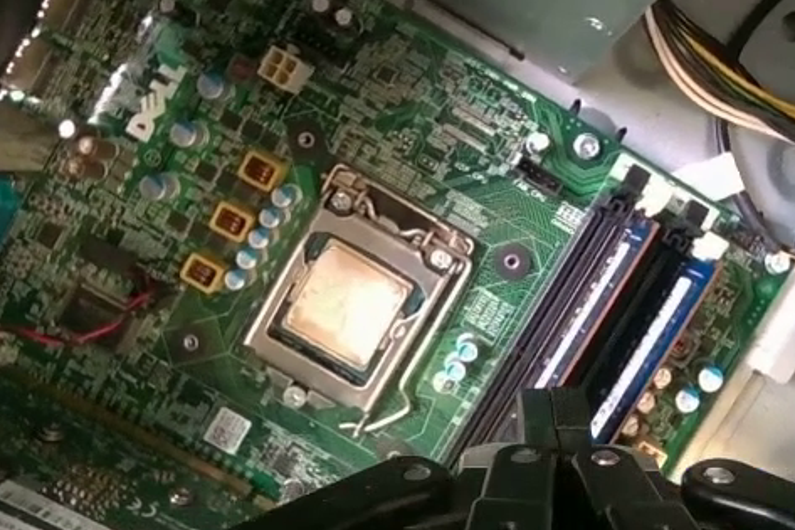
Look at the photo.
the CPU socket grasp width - 50 millimeters.
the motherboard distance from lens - 206 millimeters.
